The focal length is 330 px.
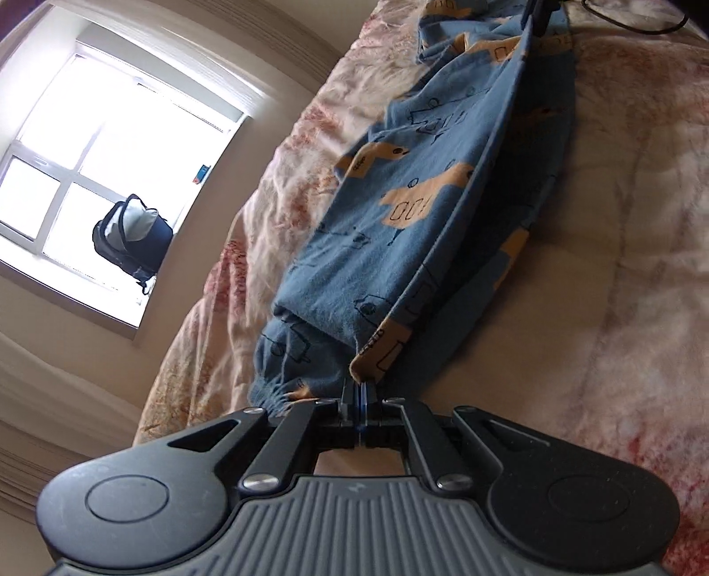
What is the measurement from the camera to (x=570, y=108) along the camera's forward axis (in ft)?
0.509

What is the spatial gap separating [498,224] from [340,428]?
0.430ft

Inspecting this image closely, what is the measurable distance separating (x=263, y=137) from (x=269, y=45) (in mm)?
537

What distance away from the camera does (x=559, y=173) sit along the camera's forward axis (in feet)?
0.513

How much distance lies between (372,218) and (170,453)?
0.633ft

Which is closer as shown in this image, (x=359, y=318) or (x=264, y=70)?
(x=359, y=318)

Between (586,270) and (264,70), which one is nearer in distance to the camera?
(586,270)

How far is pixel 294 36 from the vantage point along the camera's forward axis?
1.309 m

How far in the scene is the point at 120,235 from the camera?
128.3 cm

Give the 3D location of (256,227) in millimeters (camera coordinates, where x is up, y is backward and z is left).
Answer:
(107, -422, 137)

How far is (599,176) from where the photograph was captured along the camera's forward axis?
5.38 inches

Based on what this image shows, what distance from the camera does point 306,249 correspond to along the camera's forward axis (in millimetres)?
256

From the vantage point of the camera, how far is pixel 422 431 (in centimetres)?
8.4

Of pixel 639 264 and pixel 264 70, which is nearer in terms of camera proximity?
pixel 639 264

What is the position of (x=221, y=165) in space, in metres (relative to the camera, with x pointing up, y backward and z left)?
(0.700, -1.434, 0.679)

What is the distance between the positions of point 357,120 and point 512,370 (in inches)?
13.80

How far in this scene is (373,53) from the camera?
44.0cm
